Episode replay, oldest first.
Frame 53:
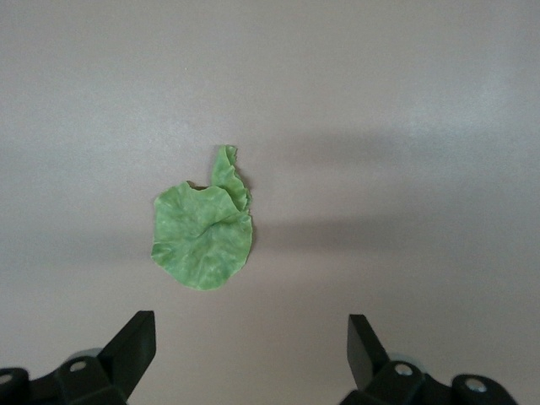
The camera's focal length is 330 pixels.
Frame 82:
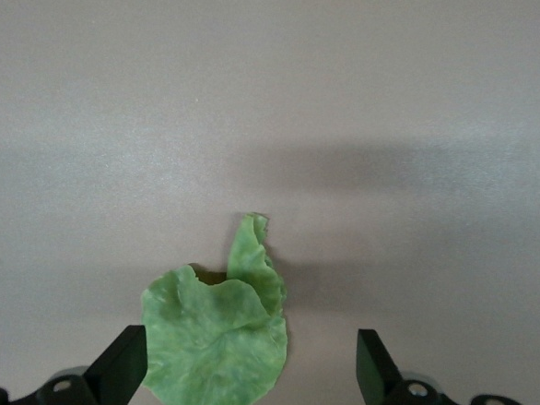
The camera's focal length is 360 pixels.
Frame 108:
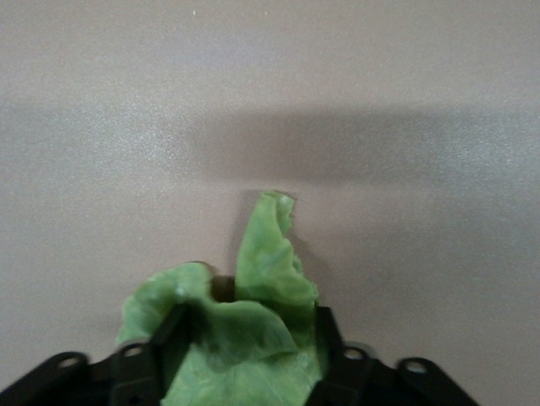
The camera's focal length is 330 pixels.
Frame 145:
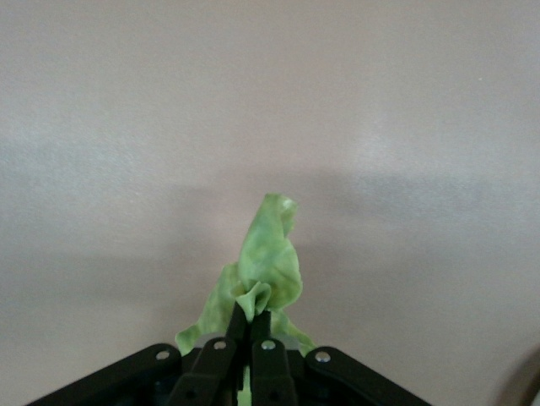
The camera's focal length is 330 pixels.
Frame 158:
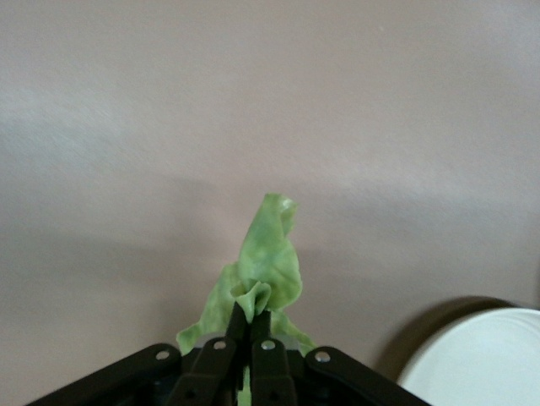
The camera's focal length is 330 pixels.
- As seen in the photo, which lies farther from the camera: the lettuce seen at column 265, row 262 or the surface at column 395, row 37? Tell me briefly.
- It would be the surface at column 395, row 37.
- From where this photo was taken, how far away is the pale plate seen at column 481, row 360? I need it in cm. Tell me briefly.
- It's about 28.0 centimetres away.
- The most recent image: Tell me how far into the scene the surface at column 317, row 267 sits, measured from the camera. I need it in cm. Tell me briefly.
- 25.9 centimetres from the camera.
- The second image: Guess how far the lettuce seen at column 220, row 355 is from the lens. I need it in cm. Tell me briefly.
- Its depth is about 24.6 centimetres.
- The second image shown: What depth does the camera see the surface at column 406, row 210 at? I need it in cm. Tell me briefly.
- Depth: 23.8 centimetres.
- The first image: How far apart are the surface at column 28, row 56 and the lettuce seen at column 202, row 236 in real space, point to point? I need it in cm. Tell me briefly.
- Roughly 23.6 centimetres.
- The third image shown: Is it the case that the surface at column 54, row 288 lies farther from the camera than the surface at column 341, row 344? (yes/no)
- yes
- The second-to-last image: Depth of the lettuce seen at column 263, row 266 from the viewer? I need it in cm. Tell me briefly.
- Its depth is about 14.7 centimetres.
